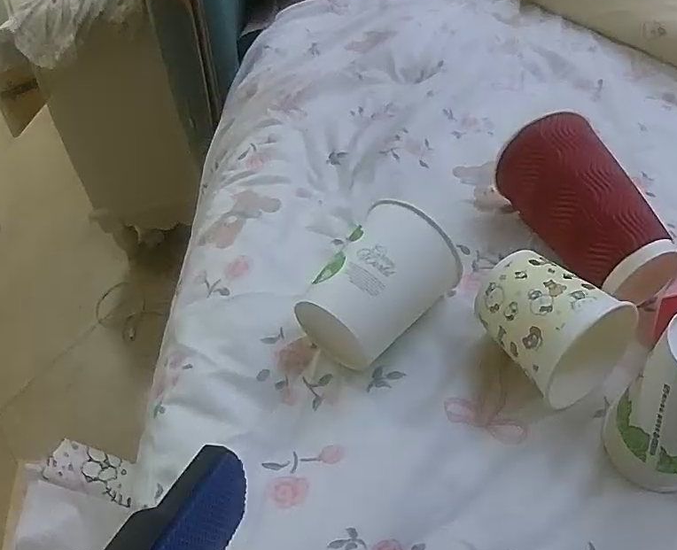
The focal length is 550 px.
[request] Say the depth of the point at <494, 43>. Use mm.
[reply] roughly 589 millimetres
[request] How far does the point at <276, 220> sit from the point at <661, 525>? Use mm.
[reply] roughly 312 millimetres
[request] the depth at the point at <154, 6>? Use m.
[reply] roughly 0.519 metres
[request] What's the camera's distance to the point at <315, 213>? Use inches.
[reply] roughly 15.7 inches
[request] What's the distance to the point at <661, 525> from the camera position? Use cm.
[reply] roughly 21.7 centimetres
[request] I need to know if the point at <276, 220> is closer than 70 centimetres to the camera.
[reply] yes
